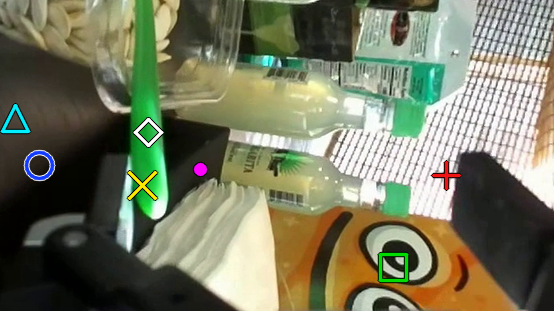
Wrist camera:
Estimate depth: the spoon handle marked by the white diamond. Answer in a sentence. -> From the lens, the spoon handle marked by the white diamond is about 194 mm away.
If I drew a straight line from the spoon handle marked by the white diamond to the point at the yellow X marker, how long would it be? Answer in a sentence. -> The real-world distance between the spoon handle marked by the white diamond and the point at the yellow X marker is approximately 19 mm.
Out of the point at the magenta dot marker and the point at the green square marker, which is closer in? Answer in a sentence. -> Of the point at the magenta dot marker and the point at the green square marker, the lower depth value goes to the point at the magenta dot marker.
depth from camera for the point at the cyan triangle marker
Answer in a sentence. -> In camera coordinates, the point at the cyan triangle marker has a depth of 255 mm.
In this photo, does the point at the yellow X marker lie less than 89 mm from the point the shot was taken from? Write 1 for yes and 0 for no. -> 0
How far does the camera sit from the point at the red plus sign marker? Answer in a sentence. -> The estimated depth of the point at the red plus sign marker from the camera is 1823 mm.
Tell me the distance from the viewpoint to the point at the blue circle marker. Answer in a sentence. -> The point at the blue circle marker sits 280 mm from the camera.
